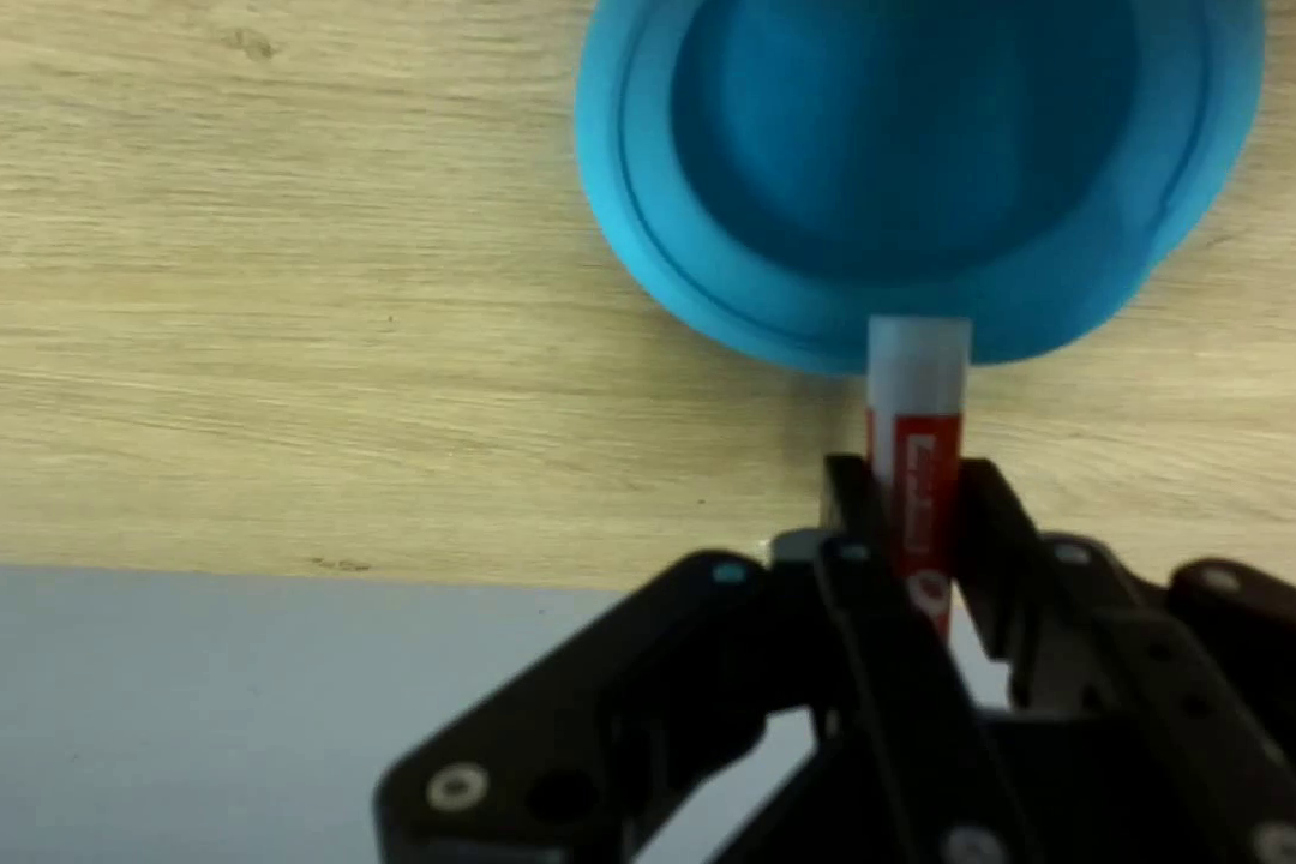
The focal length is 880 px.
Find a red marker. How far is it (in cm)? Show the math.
Pixel: (922, 346)
Opposite edges: (874, 475), (958, 477)
Size in the image = √((958 - 874)² + (477 - 475)²) = 84 px
Real size ≈ 1.5 cm
Distance = focal length · real size / size in the image = 880 · 1.5 / 84 = 15.7 cm
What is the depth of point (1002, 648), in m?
0.139
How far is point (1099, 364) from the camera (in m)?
0.282
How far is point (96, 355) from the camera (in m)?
0.287
